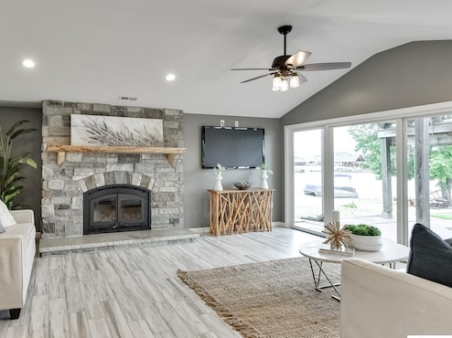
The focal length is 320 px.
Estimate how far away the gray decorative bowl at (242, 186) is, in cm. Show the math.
Endpoints: (233, 185), (251, 184)
True size ≈ 32.9 cm
Apparent size = √((251 − 233)² + (185 − 184)²) = 18 px
Depth = focal length × true size / apparent size = 320 × 32.9 / 18 = 584.9 cm
